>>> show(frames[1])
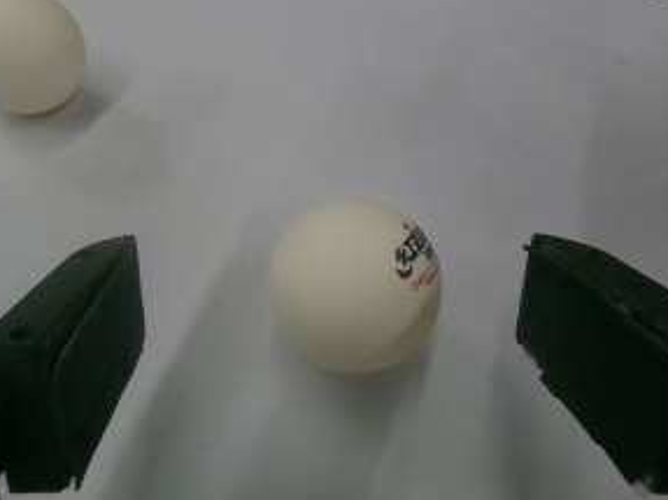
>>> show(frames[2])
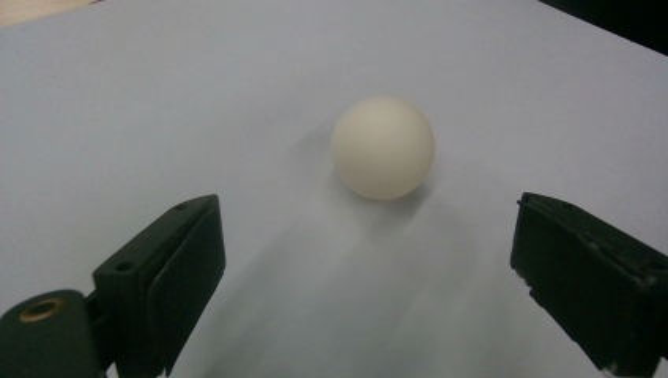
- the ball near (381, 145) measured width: 3.6 centimeters
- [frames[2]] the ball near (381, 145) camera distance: 11.5 centimeters
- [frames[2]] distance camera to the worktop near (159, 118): 15.5 centimeters
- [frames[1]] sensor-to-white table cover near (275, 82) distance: 19.5 centimeters
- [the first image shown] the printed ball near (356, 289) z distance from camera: 10.0 centimeters
